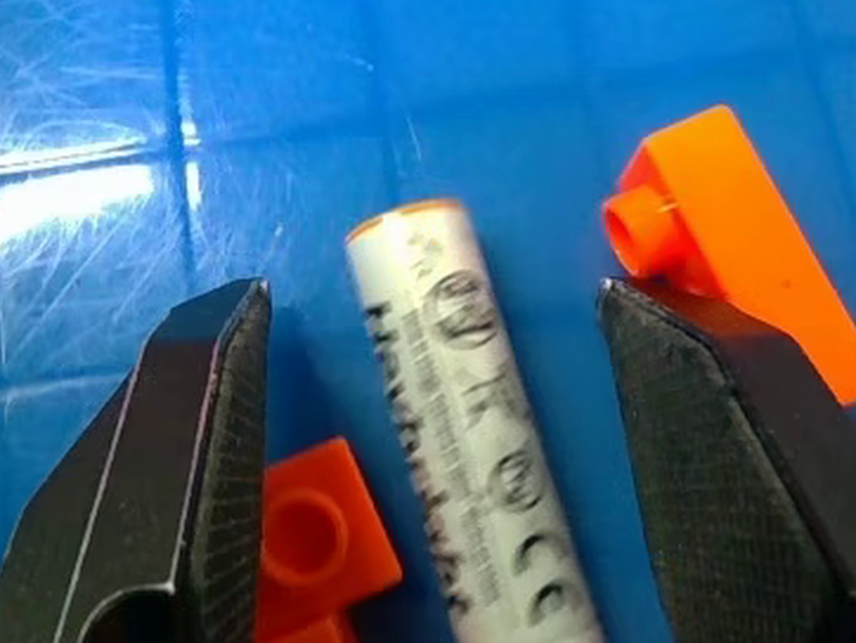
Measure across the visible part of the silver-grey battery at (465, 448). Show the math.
Real size ≈ 1.4 cm
Edges: (410, 464), (535, 428)
Size in pixels = √((535 - 410)² + (464 - 428)²) = 130 px
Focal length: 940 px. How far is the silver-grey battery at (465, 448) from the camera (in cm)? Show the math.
Depth = focal length × real size / size in pixels = 940 × 1.4 / 130 = 10.1 cm
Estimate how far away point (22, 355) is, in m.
0.115
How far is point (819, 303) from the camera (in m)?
0.097
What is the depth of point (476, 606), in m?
0.096
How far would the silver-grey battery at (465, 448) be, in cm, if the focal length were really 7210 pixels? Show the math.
Depth = focal length × real size / size in pixels = 7210 × 1.4 / 130 = 77.6 cm
